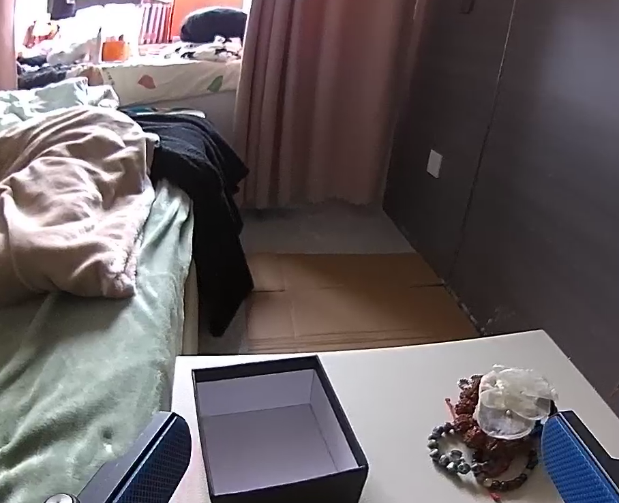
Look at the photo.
Q1. What's the 3D distance the surface at (402,48) to the surface at (375,279)?
A1. 96 centimeters

Q2. What's the 3D distance the surface at (465,416) to the surface at (293,222)?
A2. 147 centimeters

Q3. What's the 3D distance the surface at (373,140) to the surface at (386,118)?
A3. 11 centimeters

Q4. Check if the surface at (374,131) is closer to camera than the surface at (375,279).
A4. Nope

Q5. Estimate how far from the lens the surface at (402,48) is.
A5. 155 centimeters

Q6. is the surface at (465,416) more distant from the lens than the surface at (386,118)
A6. Nope

Q7. Could you estimate how far the surface at (293,222) is from the camera?
A7. 175 centimeters

Q8. Please verify whether the lens is less than 400 centimeters from the surface at (373,140).
A8. Yep

